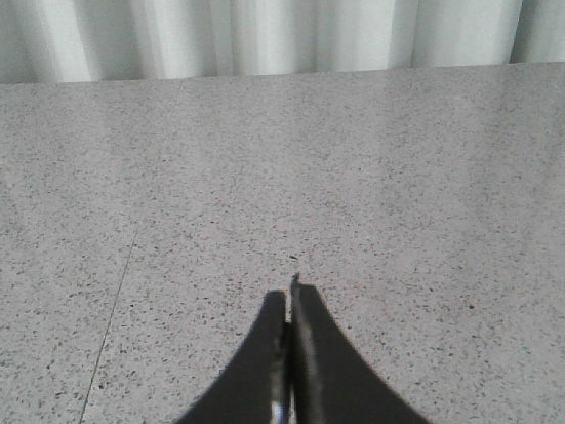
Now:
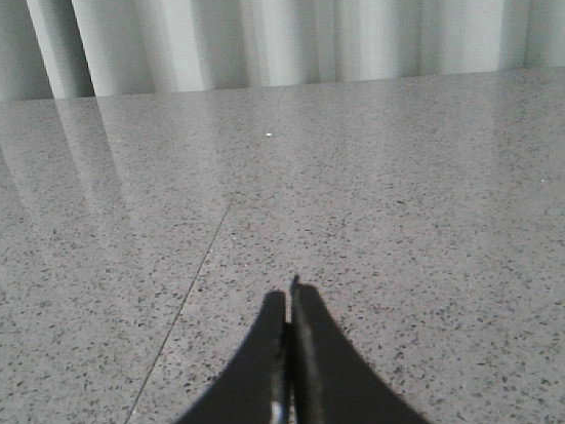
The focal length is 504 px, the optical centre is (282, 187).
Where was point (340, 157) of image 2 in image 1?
[237, 191]
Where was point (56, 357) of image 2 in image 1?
out of view
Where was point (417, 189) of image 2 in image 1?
[307, 237]
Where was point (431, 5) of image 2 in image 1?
[325, 1]
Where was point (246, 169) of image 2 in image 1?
[142, 209]
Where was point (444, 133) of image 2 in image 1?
[334, 159]
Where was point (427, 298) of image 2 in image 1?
hidden
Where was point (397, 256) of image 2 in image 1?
hidden
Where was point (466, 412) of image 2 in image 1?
out of view
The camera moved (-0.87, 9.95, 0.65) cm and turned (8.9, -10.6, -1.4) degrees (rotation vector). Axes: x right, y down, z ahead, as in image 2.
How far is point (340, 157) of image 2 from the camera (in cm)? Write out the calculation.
In image 1: (237, 191)
Lens distortion: small
Without the rotation = (237, 191) rotated by (-8.9, 10.6, 1.4) degrees = (330, 270)
Shift in y = 270 - 157 = 113 px
Pixels from centre = 270 - 187 = 83 px
Depth = (focal length × move down - pixels from centre × move ahead) / shift = (504 × 9.95 - 83 × 0.65) / 113 = (5014.8 - 53.95) / 113 = 4960.85 / 113 = 43.9 cm
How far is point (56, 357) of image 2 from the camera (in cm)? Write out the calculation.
In image 1: out of view, so can't triangulate
Depth ≈ 24.2 cm
